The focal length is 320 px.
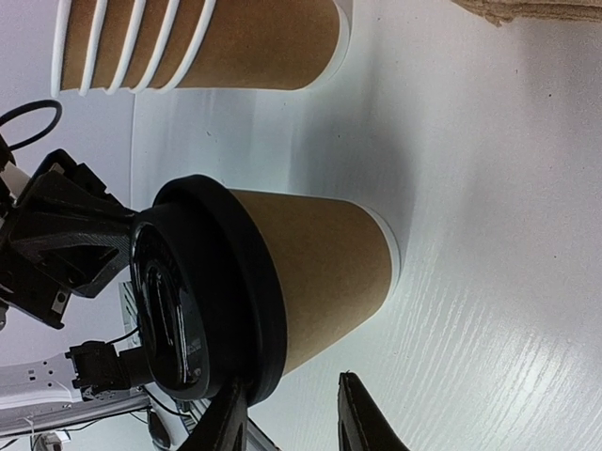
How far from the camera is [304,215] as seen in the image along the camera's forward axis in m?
0.129

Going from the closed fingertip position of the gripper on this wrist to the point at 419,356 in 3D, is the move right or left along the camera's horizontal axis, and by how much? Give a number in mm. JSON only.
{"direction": "right", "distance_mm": 65}

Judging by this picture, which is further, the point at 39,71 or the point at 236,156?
the point at 39,71

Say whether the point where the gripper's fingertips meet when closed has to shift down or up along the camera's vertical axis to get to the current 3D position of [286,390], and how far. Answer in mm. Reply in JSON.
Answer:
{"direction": "down", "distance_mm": 81}

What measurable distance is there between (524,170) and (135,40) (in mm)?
151

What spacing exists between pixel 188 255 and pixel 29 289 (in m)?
0.139

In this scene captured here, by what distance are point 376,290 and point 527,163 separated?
0.288ft

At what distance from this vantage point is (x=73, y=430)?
59.2 cm

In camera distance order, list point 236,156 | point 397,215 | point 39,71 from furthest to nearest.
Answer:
1. point 39,71
2. point 236,156
3. point 397,215

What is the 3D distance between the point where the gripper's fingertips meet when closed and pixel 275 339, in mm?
18

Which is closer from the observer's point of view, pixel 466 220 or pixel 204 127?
pixel 466 220

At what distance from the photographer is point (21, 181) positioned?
15.3 cm

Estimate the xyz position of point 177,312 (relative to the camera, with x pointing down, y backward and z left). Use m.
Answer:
(0.029, -0.103, 0.040)

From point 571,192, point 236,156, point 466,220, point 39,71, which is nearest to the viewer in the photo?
point 571,192

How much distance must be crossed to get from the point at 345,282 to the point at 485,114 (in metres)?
0.092

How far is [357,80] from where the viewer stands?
15.8cm

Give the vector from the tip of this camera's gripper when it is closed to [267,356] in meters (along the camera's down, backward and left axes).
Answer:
(-0.011, -0.004, 0.008)

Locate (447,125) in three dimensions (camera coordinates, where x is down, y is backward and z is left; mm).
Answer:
(-44, -126, -67)

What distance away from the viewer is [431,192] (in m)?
0.136

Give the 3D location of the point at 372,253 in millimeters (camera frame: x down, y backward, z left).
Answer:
(12, -145, -36)

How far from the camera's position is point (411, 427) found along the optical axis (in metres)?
0.152

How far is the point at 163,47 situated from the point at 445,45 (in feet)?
0.388

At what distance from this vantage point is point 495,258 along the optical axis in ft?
0.382

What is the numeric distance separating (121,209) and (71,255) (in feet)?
0.164

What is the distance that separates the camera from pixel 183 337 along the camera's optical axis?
0.103m

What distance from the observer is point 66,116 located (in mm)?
431

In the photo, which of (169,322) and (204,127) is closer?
(169,322)
